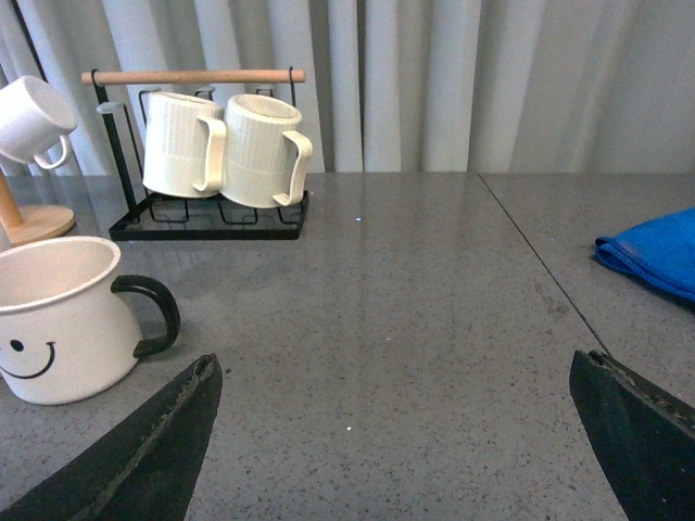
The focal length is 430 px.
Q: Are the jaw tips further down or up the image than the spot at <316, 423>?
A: In the image, the jaw tips appear further up.
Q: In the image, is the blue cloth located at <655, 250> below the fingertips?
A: No.
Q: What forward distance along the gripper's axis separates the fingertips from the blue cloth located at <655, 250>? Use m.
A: Around 0.303 metres forward.
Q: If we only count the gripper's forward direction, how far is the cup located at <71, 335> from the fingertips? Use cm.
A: 13.3 centimetres ahead.
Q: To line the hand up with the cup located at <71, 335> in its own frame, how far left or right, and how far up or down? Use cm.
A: Go 18.1 centimetres left and 10.2 centimetres down.
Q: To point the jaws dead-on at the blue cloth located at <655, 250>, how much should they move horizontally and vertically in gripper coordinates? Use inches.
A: It's 11.7 inches right and 5.1 inches down.
